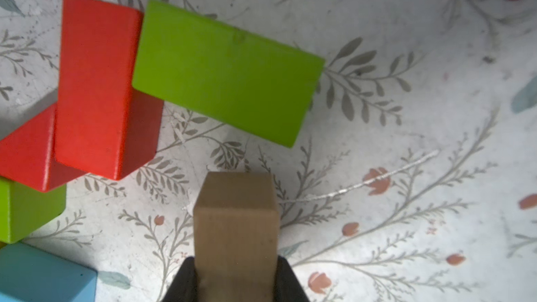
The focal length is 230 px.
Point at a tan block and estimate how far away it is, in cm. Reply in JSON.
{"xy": [236, 211], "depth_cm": 7.8}
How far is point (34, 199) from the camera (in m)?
0.114
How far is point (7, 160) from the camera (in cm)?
10.0
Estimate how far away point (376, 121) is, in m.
0.100
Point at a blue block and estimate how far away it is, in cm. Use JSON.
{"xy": [25, 293], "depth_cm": 12.1}
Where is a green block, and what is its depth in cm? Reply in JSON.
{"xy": [209, 66], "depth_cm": 7.7}
